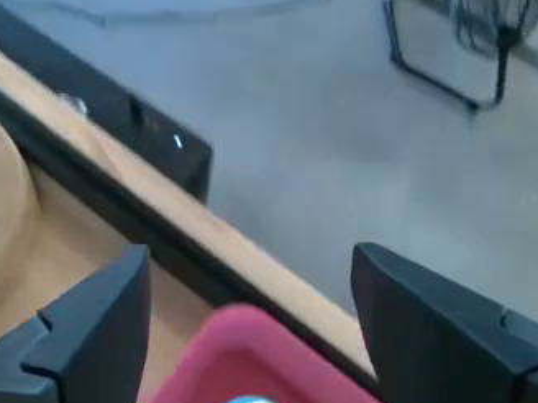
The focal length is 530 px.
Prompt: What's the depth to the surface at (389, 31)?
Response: The range from the camera to the surface at (389, 31) is 1.59 m.

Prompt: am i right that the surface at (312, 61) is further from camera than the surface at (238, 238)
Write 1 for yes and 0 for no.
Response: 1

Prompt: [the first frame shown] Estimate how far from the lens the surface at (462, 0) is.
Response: The distance from the camera to the surface at (462, 0) is 1.40 m.

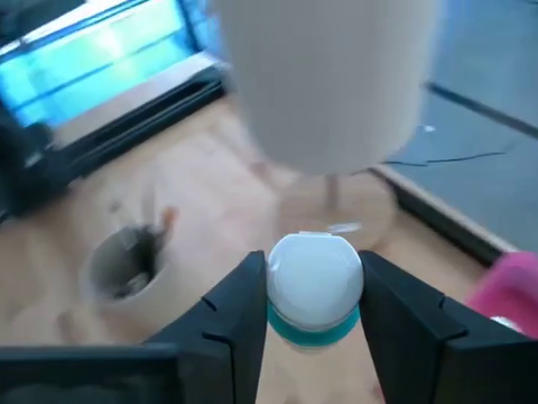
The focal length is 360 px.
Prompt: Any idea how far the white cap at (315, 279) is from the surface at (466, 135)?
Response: The distance separating the white cap at (315, 279) and the surface at (466, 135) is roughly 1.89 m.

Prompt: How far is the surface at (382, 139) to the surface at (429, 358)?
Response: The surface at (382, 139) and the surface at (429, 358) sit about 0.22 m from each other.

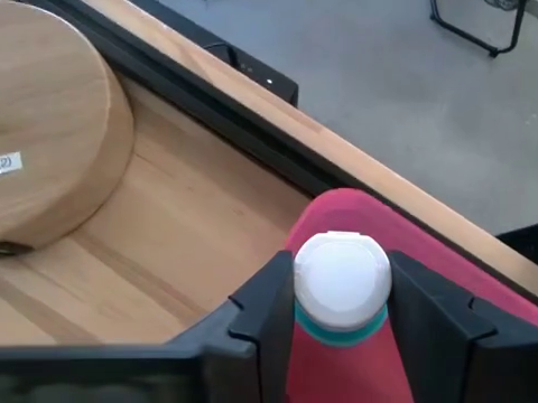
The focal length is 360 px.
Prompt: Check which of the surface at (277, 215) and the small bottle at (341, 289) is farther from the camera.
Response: Ranking the surface at (277, 215) and the small bottle at (341, 289) by depth, the farther comes out as the surface at (277, 215).

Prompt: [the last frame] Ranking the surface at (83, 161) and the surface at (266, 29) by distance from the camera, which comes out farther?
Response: Comparing the surface at (83, 161) with the surface at (266, 29), the object at greater depth is the surface at (266, 29).

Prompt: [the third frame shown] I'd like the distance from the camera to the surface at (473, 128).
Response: Measured from the camera, the surface at (473, 128) is 1.16 m away.

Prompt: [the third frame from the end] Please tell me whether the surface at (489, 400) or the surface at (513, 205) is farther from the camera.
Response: For the surface at (489, 400) versus the surface at (513, 205), the deeper object is the surface at (513, 205).

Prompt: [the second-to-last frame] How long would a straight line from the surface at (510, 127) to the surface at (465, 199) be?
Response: A string stretched from the surface at (510, 127) to the surface at (465, 199) would measure 0.53 m.

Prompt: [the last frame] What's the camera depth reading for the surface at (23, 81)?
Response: Seen from the camera, the surface at (23, 81) lies at a depth of 0.20 m.

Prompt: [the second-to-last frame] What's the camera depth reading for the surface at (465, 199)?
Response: Measured from the camera, the surface at (465, 199) is 1.47 m away.

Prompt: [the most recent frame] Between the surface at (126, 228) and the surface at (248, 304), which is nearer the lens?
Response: Of the surface at (248, 304) and the surface at (126, 228), nearest the camera position is the surface at (248, 304).

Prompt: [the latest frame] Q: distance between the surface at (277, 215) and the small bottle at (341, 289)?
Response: A straight line from the surface at (277, 215) to the small bottle at (341, 289) would be 0.12 m long.

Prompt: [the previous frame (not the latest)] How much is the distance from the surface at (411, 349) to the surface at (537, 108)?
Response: The straight-line distance between the surface at (411, 349) and the surface at (537, 108) is 2.18 m.

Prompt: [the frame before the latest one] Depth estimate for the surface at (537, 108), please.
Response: Looking through the camera, the surface at (537, 108) is about 1.73 m away.

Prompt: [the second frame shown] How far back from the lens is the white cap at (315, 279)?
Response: Relative to the camera, the white cap at (315, 279) sits at a depth of 0.09 m.

